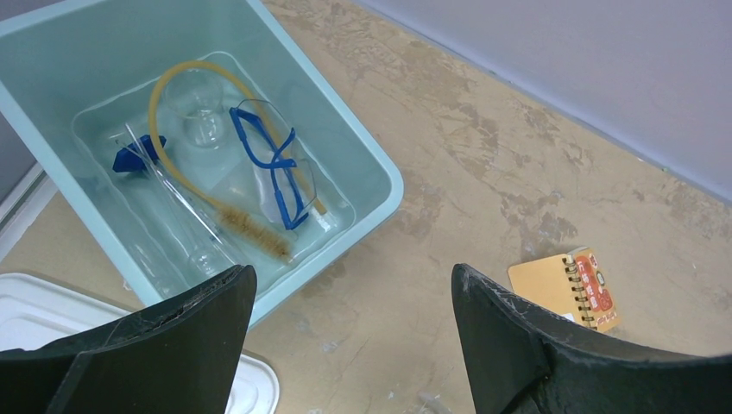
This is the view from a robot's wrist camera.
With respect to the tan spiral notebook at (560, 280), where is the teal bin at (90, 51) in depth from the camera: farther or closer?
closer
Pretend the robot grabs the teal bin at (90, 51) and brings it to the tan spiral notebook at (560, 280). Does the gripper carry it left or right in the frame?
right
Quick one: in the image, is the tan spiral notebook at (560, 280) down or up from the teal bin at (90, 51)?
down
